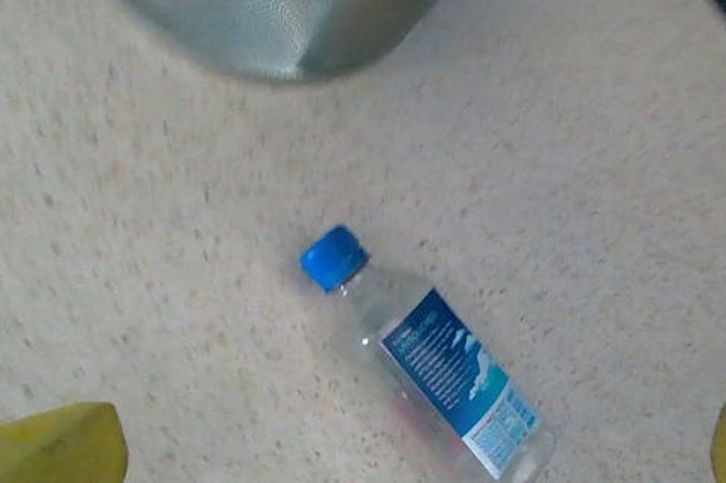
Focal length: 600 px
Q1. In this image, is the blue label narrower than 0.73 inches?
A1. no

Q2. How far away from the viewer does the blue-capped bottle sit? Roughly is fine.
A2. 11 inches.

Q3. What length does the blue label have? Roughly is fine.
A3. I make the blue label about 3 inches.

Q4. Along the viewing direction, how far away is the blue label? Roughly is fine.
A4. Close to 11 inches.

